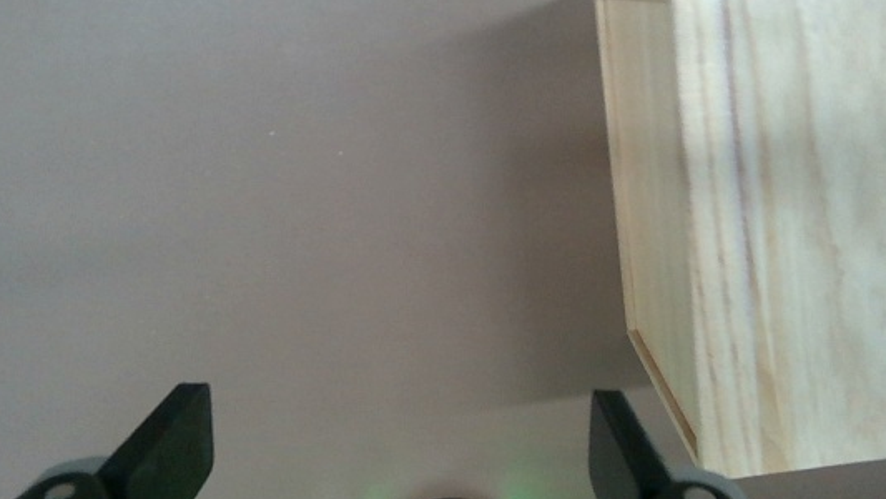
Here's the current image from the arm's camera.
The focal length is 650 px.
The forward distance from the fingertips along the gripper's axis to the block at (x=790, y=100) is 0.218 meters.
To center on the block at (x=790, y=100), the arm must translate right.
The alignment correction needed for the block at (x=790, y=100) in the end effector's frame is 0.213 meters to the right and 0.092 meters up.
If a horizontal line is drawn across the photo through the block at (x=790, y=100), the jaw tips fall below it.
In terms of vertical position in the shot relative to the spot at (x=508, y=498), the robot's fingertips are further up.
